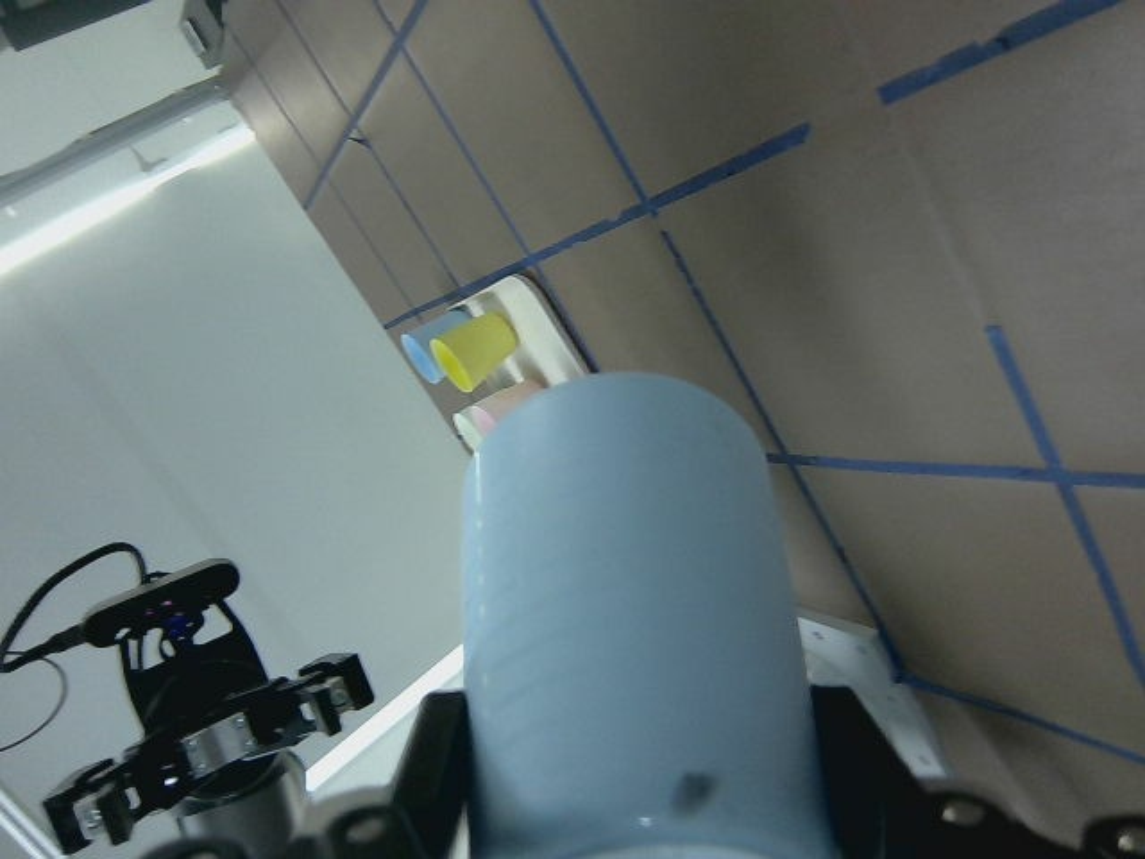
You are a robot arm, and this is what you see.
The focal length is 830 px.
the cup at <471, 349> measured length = 9.9 centimeters.
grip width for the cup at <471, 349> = 6.5 centimeters.
